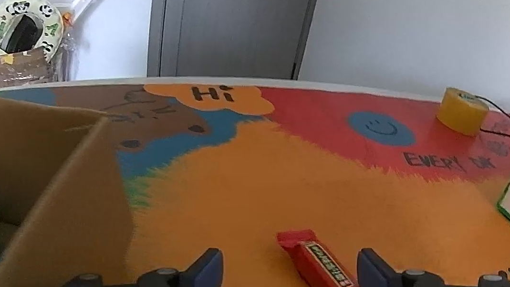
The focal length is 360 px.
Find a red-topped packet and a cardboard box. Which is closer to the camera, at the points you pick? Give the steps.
Red-topped packet: pixel (314, 260), depth ≈ 22.2 cm
Cardboard box: pixel (46, 170), depth ≈ 16.6 cm
Depths: 16.6 < 22.2
Closer to the camera: cardboard box
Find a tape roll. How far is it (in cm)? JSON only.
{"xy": [463, 111], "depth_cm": 50.4}
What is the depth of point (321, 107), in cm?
46.7
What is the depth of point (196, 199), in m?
0.27
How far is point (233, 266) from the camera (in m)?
0.23
